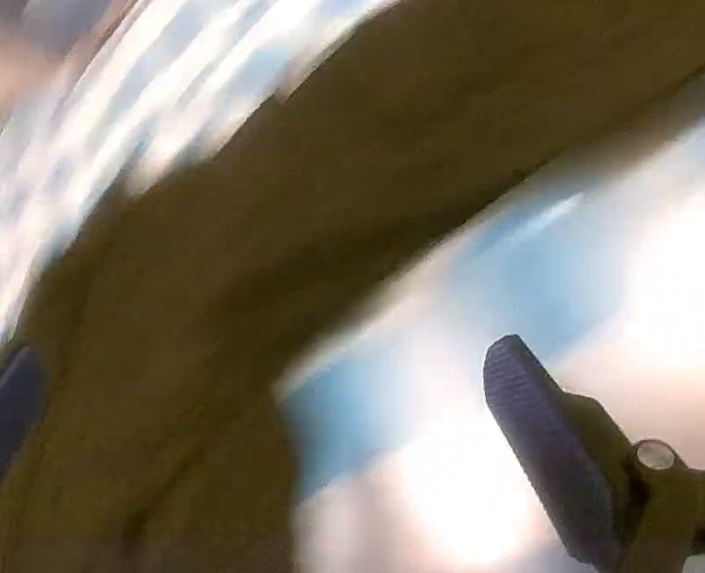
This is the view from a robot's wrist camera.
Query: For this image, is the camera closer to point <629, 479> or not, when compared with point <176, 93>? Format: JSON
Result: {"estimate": true}
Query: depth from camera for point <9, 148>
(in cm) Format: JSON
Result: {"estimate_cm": 78.5}
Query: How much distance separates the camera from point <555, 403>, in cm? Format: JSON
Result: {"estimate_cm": 9.6}
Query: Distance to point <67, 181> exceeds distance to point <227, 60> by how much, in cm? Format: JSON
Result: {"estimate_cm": 21.6}
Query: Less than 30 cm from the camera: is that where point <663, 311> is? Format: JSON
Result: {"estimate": true}
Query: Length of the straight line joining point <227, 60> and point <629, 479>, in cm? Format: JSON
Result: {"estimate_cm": 51.2}
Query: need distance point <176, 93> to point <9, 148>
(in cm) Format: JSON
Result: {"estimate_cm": 45.7}
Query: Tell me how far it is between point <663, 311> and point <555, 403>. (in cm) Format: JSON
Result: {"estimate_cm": 9.3}
